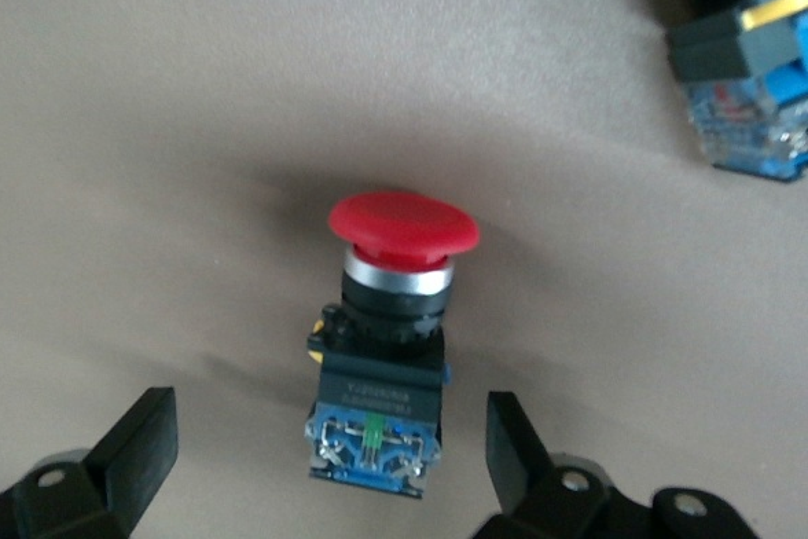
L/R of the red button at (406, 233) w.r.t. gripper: Right.
